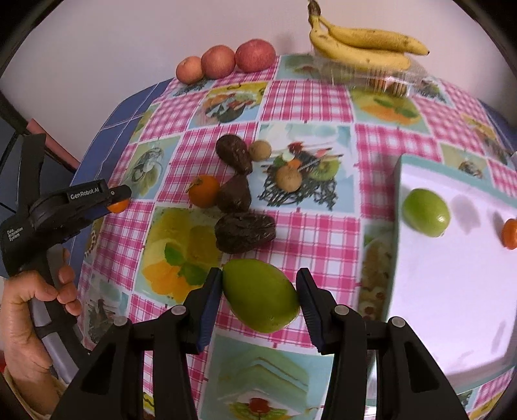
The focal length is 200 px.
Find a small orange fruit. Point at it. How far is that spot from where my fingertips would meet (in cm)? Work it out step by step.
Where the fingertips would meet: at (259, 276), depth ≈ 12.9 cm
Small orange fruit: at (203, 190), depth ≈ 19.5 cm
Forward = object depth - fingertip depth = 19.5 - 12.9 = 6.6 cm
Right of the fingertips ≈ -5.6 cm
Down from the fingertips ≈ -6.8 cm
Straight-line distance = √(forward² + right² + down²) = √(6.6² + (-5.6)² + (-6.8)²) = 11.0 cm
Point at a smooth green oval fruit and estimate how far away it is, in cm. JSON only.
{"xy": [262, 298], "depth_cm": 9.7}
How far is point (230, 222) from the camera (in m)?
0.17
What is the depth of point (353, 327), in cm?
6.3
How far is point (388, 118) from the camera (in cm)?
19.4
